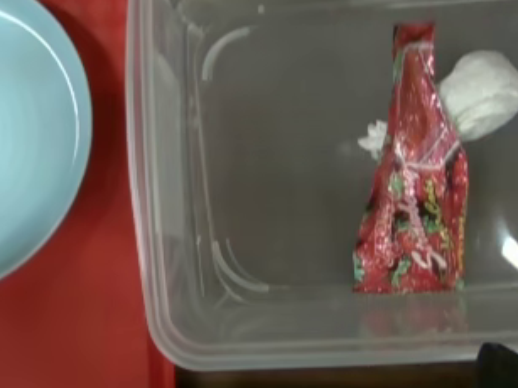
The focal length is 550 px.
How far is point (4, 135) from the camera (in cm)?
31.2
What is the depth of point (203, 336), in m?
0.208
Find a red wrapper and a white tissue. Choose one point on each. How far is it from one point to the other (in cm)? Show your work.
Red wrapper: at (409, 247), depth: about 27.1 cm
White tissue: at (485, 86), depth: about 26.8 cm
Offset across the image: about 8.7 cm
Depth offset = 27.1 - 26.8 = 0.3 cm
Distance = sqrt(offset across the image^2 + depth offset^2) = sqrt(8.7^2 + 0.3^2) = 8.7 cm
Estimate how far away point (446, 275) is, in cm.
27.2
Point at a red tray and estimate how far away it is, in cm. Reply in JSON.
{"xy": [61, 373], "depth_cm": 29.3}
